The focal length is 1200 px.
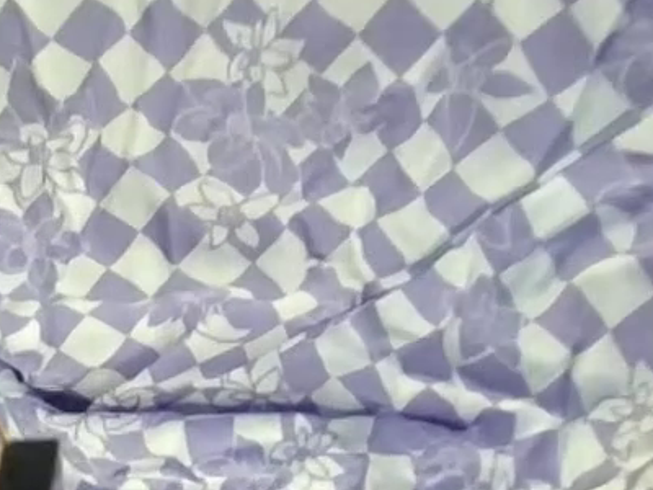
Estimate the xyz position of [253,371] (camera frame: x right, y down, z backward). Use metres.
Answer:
(-0.022, 0.037, -0.352)

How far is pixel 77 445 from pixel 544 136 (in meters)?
0.170

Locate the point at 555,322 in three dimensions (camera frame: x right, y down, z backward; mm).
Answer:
(57, 20, -309)

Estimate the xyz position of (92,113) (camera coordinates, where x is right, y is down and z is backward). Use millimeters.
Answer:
(-64, -36, -327)

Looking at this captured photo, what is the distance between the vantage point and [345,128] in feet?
1.057

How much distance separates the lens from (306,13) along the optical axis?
0.313 m

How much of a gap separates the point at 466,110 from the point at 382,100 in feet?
0.070

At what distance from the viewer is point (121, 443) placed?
36.2 cm

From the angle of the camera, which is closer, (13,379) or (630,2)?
(630,2)

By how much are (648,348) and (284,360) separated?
0.102 m

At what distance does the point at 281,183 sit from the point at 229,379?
0.064 meters

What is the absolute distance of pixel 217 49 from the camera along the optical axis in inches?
12.53

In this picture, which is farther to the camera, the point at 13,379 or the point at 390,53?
the point at 13,379

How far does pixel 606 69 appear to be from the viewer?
0.298 metres

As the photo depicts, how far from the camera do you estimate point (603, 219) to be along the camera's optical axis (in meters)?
0.301

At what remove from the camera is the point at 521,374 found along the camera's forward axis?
316 millimetres

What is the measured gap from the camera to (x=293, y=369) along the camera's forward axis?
0.349 meters

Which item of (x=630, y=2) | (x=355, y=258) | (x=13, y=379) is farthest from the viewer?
(x=13, y=379)

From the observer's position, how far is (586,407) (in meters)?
0.307

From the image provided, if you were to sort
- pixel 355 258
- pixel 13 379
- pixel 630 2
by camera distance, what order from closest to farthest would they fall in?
pixel 630 2 < pixel 355 258 < pixel 13 379

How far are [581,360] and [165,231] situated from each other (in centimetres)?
11.9

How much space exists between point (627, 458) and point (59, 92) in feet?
0.584

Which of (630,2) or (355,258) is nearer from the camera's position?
(630,2)
